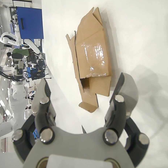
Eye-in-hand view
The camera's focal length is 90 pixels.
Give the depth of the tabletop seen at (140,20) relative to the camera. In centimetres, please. It's roughly 11.0 centimetres from the lens.
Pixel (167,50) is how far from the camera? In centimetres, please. It's about 9.8 centimetres away.
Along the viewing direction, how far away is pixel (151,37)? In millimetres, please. The depth is 106 millimetres.
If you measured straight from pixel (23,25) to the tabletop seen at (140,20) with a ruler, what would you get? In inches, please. Straight line: 60.0 inches.
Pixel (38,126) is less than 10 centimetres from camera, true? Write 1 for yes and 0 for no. 1
